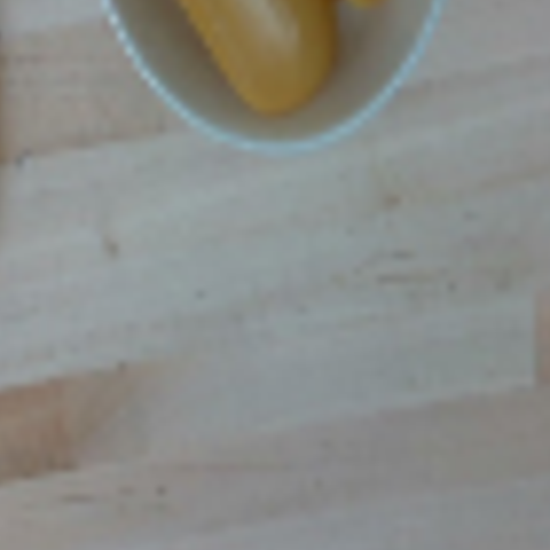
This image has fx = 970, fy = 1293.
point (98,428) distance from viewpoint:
15 inches
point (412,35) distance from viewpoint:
12 inches
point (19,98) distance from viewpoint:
13 inches
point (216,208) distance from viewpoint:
14 inches
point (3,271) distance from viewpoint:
14 inches
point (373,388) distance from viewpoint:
15 inches
